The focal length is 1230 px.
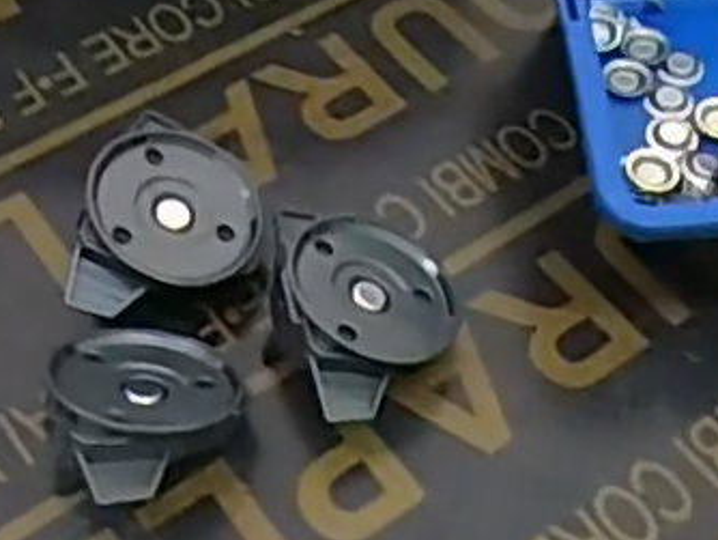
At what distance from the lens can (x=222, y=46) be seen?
0.363 metres

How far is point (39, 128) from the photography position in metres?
0.342

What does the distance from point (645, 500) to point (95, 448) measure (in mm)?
123

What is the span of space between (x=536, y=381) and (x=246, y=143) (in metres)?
0.106

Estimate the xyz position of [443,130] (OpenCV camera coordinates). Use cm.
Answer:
(2.4, -3.9, 34.4)

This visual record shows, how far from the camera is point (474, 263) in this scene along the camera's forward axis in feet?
1.028

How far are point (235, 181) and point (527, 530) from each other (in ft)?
0.367

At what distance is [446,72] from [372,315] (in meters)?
0.102

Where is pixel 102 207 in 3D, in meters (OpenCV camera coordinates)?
(-0.061, -0.015, 0.292)

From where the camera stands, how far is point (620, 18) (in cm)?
36.4

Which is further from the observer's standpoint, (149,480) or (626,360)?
(626,360)

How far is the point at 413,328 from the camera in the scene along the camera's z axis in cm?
28.7

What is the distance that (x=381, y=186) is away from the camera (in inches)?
13.05

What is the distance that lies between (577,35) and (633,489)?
106 millimetres

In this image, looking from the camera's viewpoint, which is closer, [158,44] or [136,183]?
[136,183]

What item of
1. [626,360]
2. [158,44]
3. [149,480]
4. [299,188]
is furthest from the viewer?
[158,44]

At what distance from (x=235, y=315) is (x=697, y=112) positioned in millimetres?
141

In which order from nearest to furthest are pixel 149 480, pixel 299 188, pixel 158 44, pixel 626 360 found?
pixel 149 480 → pixel 626 360 → pixel 299 188 → pixel 158 44

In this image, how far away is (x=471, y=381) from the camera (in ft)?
0.962

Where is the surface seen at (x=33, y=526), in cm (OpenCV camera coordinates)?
(-7.2, 5.7, 27.1)

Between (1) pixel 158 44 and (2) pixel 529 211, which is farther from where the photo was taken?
(1) pixel 158 44

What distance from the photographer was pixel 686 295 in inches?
12.19

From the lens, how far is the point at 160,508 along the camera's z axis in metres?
0.273
